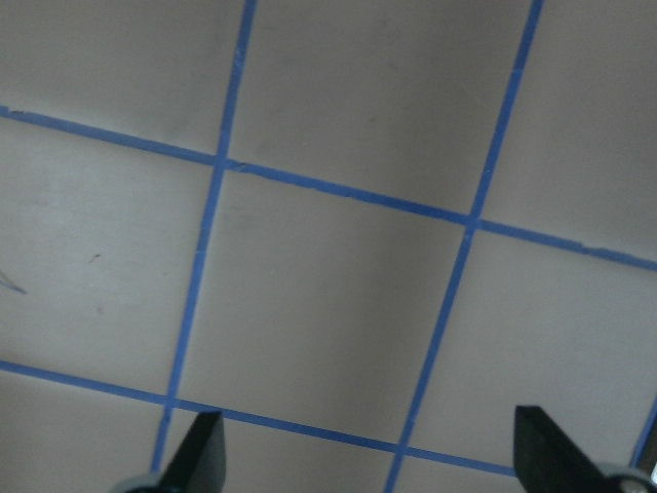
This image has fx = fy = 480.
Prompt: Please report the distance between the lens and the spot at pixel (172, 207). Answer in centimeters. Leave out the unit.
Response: 42.8

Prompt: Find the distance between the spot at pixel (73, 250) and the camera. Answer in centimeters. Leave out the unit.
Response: 43.5

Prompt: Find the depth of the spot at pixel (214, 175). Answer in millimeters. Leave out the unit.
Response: 422

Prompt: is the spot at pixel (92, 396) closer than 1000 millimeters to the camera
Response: Yes

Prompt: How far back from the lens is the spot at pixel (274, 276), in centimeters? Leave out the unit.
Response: 44.1

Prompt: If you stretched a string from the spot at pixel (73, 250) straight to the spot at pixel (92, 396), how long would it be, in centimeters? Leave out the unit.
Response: 14.7

